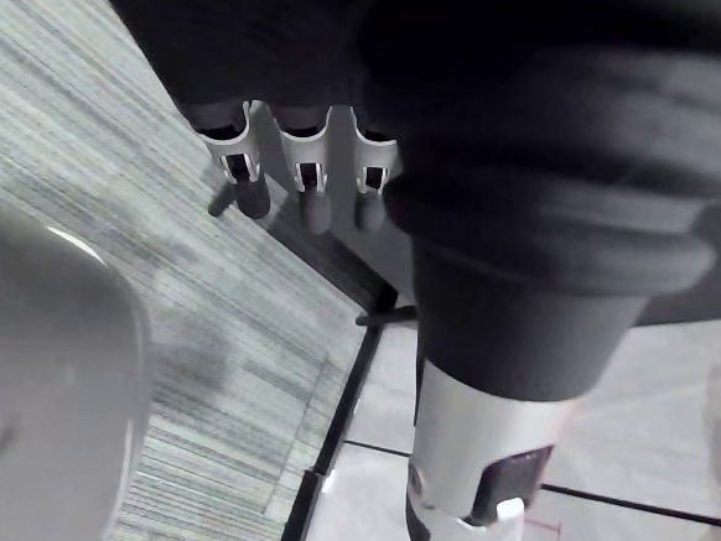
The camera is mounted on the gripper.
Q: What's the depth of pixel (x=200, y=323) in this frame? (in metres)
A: 0.665m
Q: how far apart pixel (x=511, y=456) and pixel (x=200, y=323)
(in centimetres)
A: 65.9cm
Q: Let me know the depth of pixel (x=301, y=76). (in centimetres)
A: 7.1cm
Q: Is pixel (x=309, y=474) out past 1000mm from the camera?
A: no
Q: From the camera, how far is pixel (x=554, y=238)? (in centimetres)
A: 5.2cm
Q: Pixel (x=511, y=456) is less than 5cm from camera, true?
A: no
